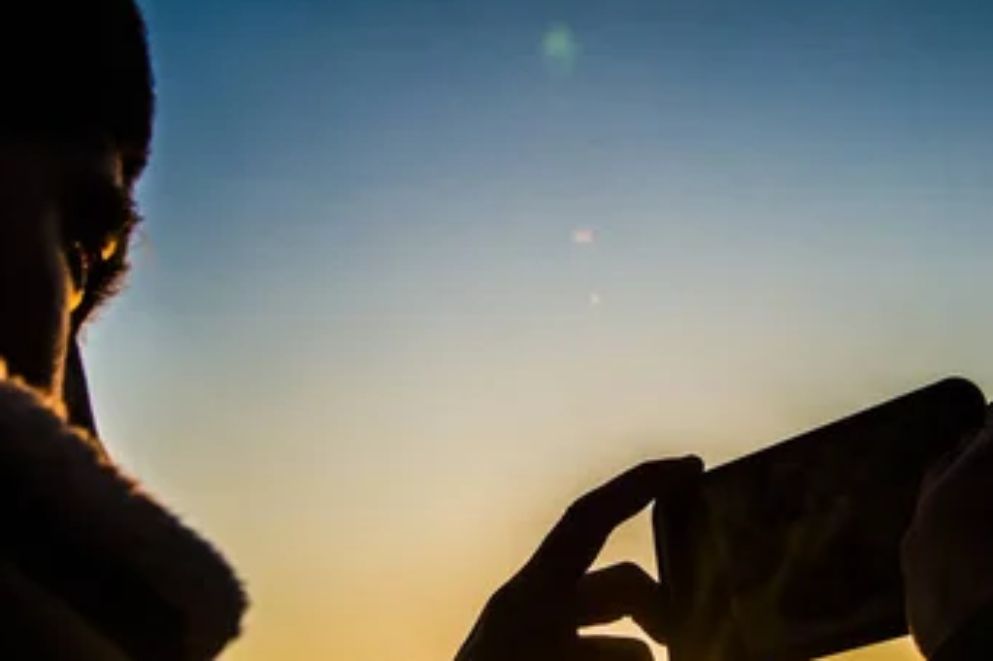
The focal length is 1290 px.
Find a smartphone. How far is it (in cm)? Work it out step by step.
Position in the image: (805, 537)
Opposite edges: (668, 656), (976, 388)
Apparent span = √((976 - 668)² + (656 - 388)²) = 408 px
True span ≈ 14.5 cm
Depth = focal length · true span / apparent span = 1290 · 14.5 / 408 = 45.8 cm
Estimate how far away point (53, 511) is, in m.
0.223
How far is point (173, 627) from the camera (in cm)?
23.9
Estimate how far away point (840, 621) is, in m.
0.442
